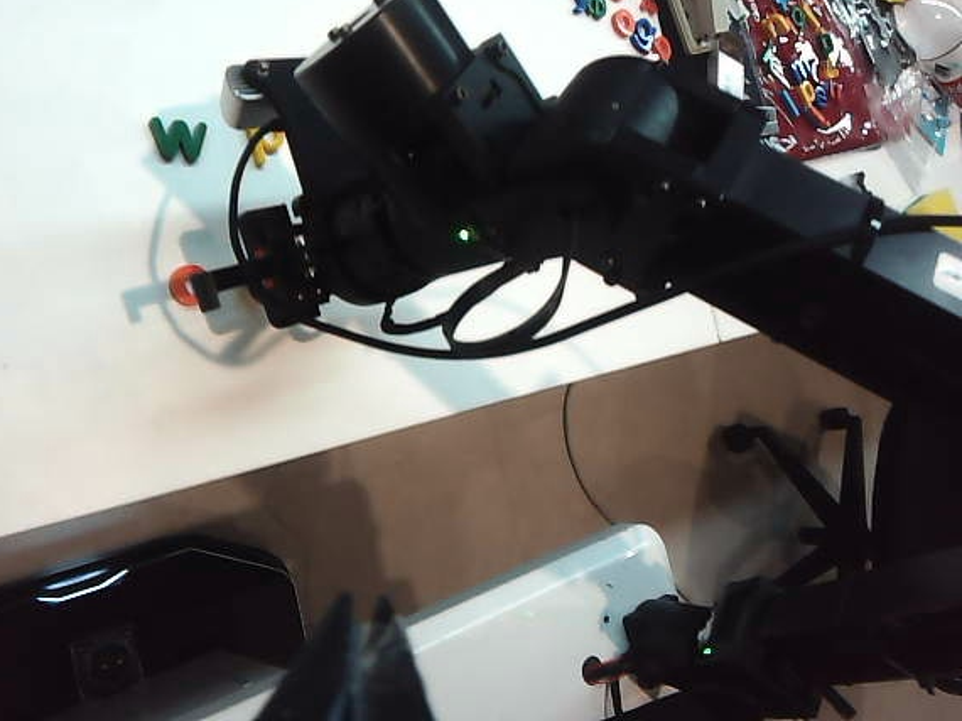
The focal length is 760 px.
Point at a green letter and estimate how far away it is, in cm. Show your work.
Location: (179, 135)
Opposite edges: (173, 161), (178, 120)
Size in the image = sqrt((178 - 173)^2 + (161 - 120)^2) = 41 px
Real size: about 2.5 cm
Distance = focal length * real size / size in the image = 760 * 2.5 / 41 = 46.3 cm
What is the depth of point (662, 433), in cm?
176.8
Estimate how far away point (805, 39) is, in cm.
84.7
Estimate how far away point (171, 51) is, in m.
0.46
